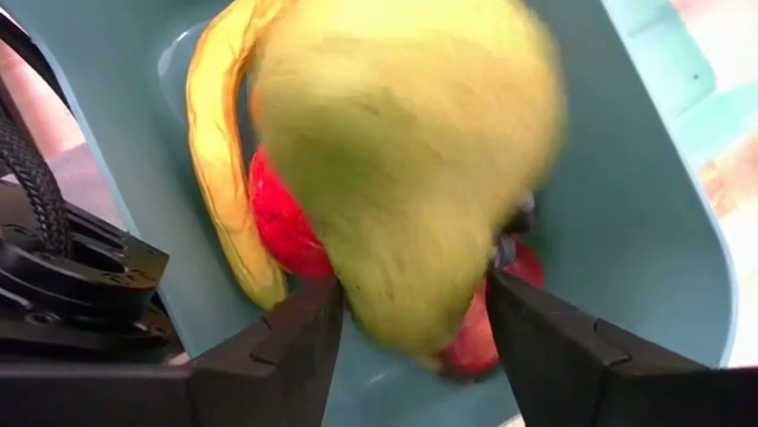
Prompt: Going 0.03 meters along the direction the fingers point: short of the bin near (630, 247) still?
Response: Yes

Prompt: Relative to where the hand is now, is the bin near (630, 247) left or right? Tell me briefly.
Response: My answer: right.

